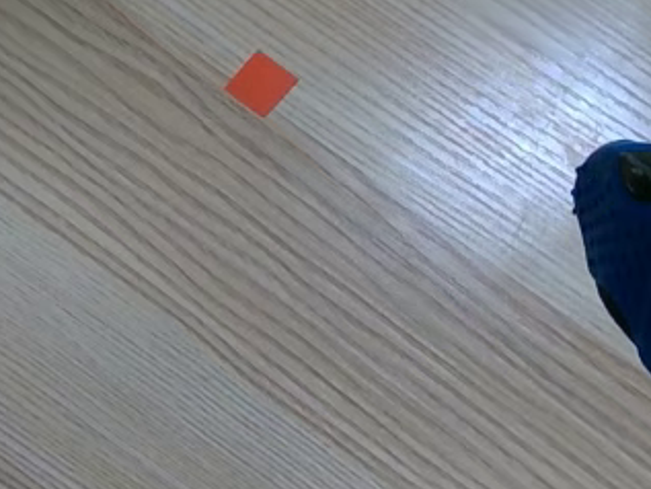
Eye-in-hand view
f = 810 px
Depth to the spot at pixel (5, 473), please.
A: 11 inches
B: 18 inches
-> A: 11 inches
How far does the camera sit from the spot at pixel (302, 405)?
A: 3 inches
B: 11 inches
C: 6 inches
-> B: 11 inches
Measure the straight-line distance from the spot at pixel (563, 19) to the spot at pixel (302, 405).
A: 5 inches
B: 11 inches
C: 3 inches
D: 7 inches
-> D: 7 inches
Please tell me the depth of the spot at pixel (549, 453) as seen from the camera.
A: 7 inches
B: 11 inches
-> B: 11 inches
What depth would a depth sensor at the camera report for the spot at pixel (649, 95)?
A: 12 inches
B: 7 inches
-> A: 12 inches
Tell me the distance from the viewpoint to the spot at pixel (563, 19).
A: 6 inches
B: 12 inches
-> B: 12 inches
